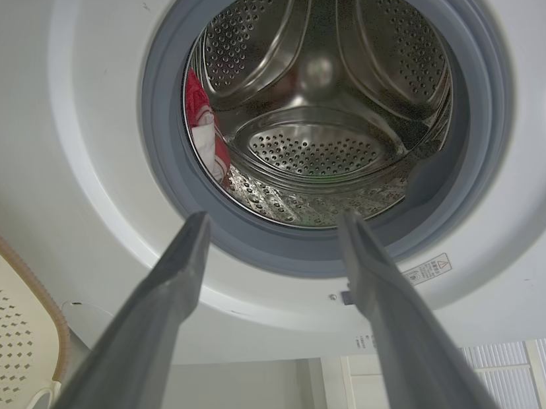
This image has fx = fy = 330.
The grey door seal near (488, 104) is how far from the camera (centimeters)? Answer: 26.8 centimeters.
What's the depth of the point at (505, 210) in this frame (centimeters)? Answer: 31.8 centimeters.
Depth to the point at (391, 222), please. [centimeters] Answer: 40.3 centimeters.
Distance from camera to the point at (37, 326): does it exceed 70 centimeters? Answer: Nope.
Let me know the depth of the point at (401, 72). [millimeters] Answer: 602 millimeters.
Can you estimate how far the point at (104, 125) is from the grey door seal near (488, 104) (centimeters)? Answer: 36.4 centimeters.
